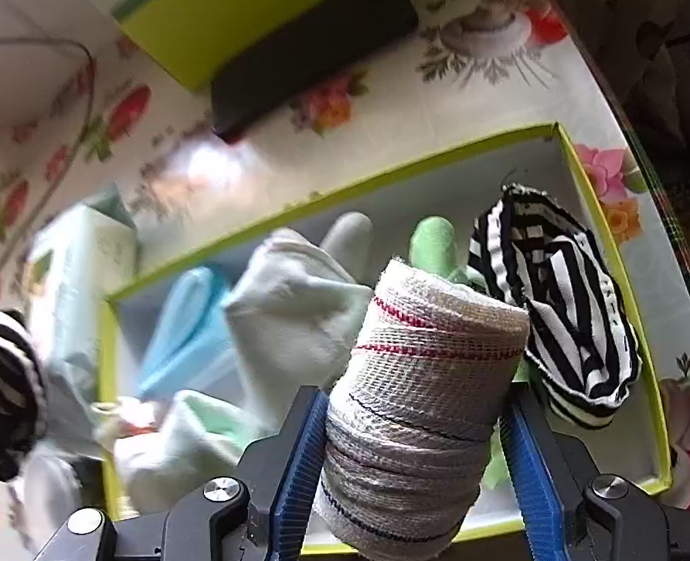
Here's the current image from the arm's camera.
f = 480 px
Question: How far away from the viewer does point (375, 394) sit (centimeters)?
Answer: ~10.5 centimeters

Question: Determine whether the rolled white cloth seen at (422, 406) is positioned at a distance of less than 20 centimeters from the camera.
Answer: yes

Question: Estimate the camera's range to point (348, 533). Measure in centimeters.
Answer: ~10.8 centimeters

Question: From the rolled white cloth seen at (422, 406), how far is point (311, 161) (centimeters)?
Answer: ~20.6 centimeters

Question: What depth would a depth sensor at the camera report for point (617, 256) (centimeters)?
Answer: ~14.8 centimeters

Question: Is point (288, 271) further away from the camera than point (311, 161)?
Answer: no

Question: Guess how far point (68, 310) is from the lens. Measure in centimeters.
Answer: ~26.2 centimeters

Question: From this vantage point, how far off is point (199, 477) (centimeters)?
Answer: ~18.0 centimeters

